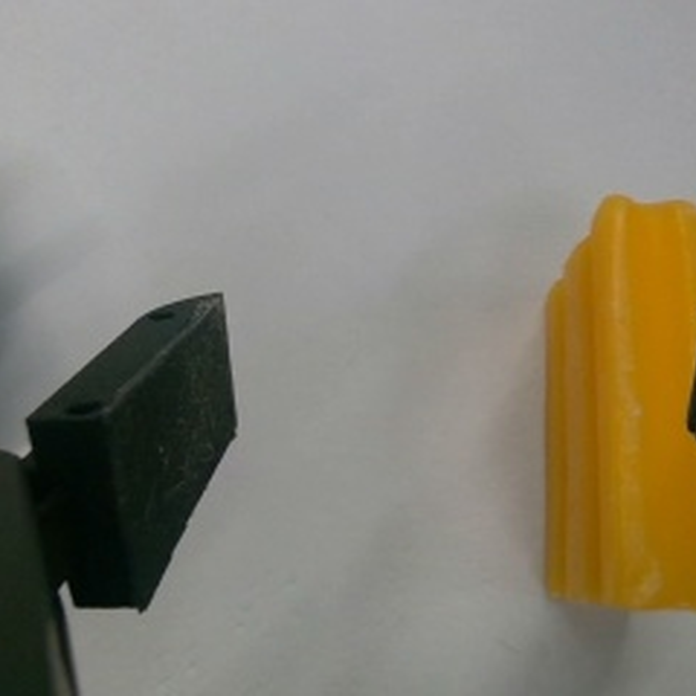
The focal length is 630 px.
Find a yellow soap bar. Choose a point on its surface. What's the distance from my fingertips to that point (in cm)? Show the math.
Where the fingertips would meet: at (479, 359), depth ≈ 11.2 cm
Yellow soap bar: at (642, 552), depth ≈ 14.3 cm
Ahead = object depth - fingertip depth = 14.3 - 11.2 = 3.1 cm
Right of the fingertips ≈ 4.0 cm
Down from the fingertips ≈ 4.4 cm
Distance = sqrt(ahead^2 + right^2 + down^2) = sqrt(3.1^2 + 4.0^2 + 4.4^2) = 6.7 cm
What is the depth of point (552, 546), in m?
0.200
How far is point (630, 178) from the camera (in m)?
0.258
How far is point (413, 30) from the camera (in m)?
0.281
